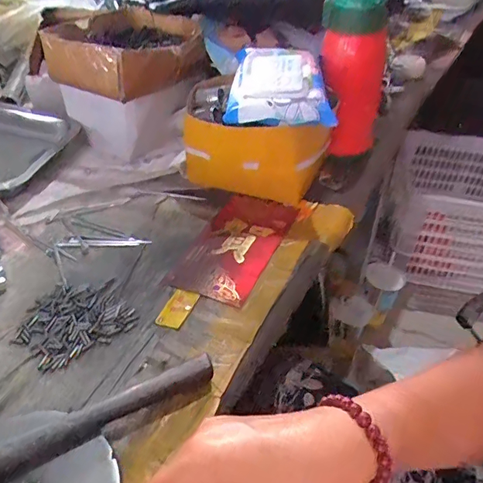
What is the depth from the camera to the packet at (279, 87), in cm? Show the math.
Opposite edges: (222, 119), (337, 119)
True span parallel to the image plane ≈ 12.7 cm
Span in pixels = 337 - 222 = 115 px
Focal length ≈ 440 px
Distance from the camera = focal length · true span / span in pixels = 440 · 12.7 / 115 = 48.6 cm
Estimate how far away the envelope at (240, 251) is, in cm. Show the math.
Opposite edges: (262, 200), (202, 295)
True span parallel to the image plane ≈ 11.9 cm
Span in pixels = √((262 - 202)² + (295 - 200)²) = 112 px
Distance from the camera = focal length · true span / span in pixels = 440 · 11.9 / 112 = 46.8 cm
